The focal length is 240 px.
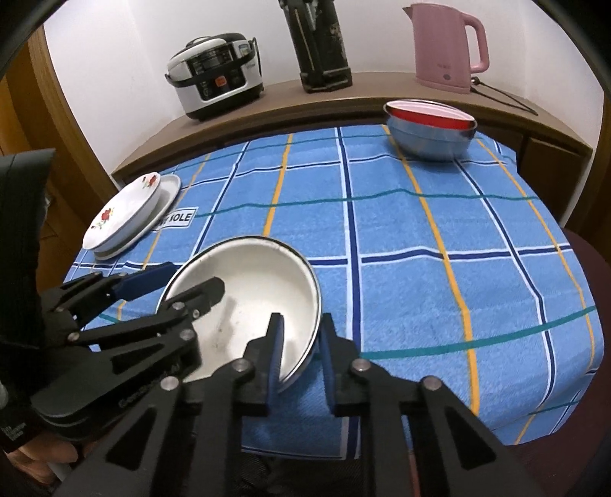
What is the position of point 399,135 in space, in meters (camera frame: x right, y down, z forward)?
(0.122, -0.151, 0.233)

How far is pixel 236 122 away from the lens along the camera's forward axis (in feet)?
1.26

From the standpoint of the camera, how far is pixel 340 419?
113 mm

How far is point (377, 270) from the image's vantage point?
172 millimetres

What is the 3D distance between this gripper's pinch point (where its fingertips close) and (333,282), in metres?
0.06

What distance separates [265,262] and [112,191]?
2.060ft

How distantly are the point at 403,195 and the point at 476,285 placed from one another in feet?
0.38

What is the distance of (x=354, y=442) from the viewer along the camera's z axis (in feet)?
0.34

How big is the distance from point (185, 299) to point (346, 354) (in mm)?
97

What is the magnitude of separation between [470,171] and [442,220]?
0.390 ft

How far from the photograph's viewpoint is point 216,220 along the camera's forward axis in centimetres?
25.6

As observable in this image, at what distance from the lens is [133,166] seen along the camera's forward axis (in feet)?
1.51

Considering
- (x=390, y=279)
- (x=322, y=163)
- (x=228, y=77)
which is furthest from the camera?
(x=228, y=77)

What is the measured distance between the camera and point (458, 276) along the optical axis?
0.15 meters

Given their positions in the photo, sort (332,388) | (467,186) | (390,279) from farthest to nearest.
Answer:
1. (467,186)
2. (390,279)
3. (332,388)

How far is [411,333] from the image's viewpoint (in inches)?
5.26

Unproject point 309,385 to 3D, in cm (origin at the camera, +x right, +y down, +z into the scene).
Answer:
(0.7, 7.6, 13.0)

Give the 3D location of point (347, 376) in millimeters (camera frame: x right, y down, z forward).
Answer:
(18, 41, 76)

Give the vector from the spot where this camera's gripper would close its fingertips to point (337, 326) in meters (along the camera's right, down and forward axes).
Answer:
(0.025, 0.007, 0.022)

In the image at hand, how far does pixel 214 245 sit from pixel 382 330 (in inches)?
4.96

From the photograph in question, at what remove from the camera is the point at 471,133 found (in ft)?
0.61

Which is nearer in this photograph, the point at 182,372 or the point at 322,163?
the point at 182,372

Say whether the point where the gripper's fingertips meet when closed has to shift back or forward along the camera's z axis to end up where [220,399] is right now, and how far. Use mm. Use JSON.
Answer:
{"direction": "back", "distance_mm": 69}

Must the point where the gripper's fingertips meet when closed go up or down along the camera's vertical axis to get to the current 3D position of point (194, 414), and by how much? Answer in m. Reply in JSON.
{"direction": "down", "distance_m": 0.017}

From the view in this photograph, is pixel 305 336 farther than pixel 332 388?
Yes

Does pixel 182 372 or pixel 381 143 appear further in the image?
pixel 381 143

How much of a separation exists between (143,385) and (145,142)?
82.0cm
